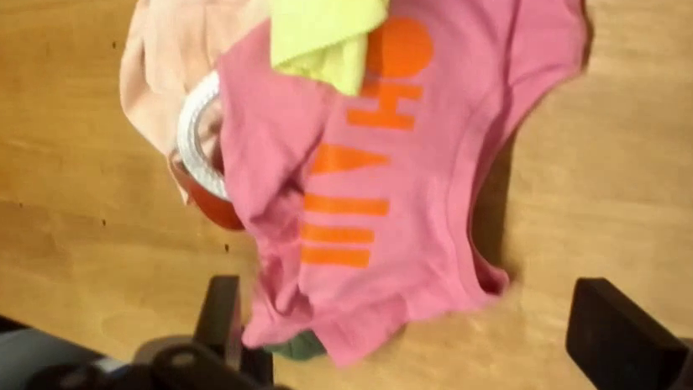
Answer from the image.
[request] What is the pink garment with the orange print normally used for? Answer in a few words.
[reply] Wearing as clothing
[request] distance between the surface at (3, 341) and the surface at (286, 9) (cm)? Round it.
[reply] Roughly 135 centimeters in a straight line.
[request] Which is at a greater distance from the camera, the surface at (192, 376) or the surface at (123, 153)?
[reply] The surface at (123, 153) lies farther out.
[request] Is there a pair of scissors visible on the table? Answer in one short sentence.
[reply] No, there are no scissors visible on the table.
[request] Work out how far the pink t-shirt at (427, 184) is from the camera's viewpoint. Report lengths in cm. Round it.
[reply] Somewhere near 34 centimeters.
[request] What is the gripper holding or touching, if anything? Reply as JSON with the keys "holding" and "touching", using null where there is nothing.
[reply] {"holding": null, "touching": null}
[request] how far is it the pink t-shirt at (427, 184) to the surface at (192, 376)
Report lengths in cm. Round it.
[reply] About 25 centimeters apart.
